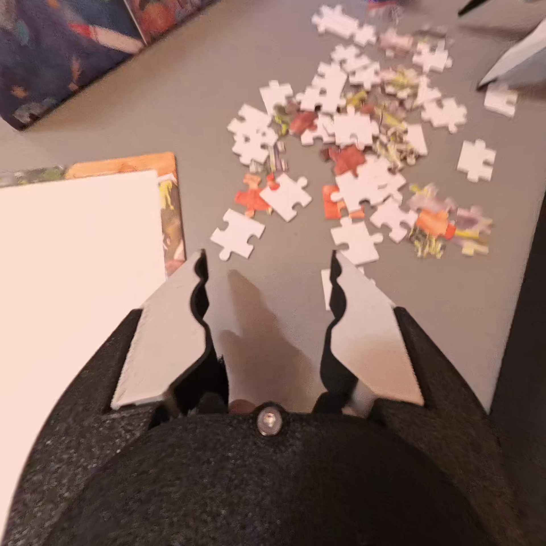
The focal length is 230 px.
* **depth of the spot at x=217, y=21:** 10 inches.
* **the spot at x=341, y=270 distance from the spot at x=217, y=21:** 13 inches.
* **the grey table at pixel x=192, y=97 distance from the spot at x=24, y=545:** 11 inches.
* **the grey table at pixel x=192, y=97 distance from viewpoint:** 9 inches.
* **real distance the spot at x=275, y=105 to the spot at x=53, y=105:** 8 inches.
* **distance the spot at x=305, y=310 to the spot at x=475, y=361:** 5 inches.
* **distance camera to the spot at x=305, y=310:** 7 inches.
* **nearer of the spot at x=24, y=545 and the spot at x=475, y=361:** The spot at x=24, y=545.
